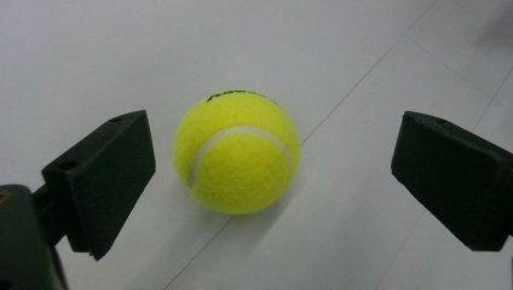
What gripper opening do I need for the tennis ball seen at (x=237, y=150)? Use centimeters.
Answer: The tennis ball seen at (x=237, y=150): about 6.2 centimeters.
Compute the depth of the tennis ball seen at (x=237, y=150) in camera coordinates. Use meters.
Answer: I'd estimate 0.112 meters.
